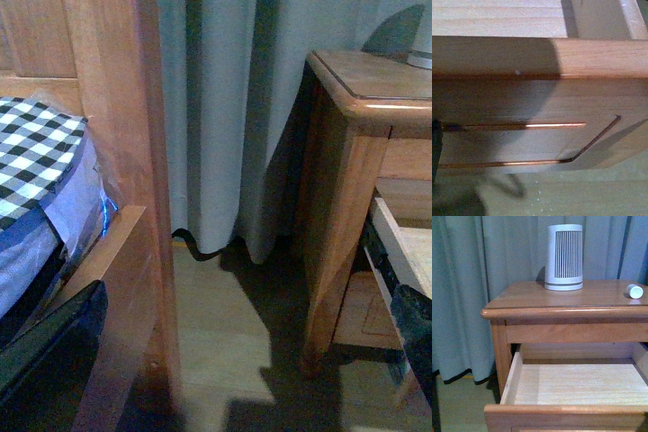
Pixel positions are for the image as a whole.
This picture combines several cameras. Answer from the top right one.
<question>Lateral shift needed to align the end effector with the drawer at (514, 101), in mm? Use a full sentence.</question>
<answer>Centering the tool tip on the drawer at (514, 101) calls for a sideways translation of 12 mm left.</answer>
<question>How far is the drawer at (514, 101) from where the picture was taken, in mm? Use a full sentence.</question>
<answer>From the lens, the drawer at (514, 101) is about 88 mm away.</answer>
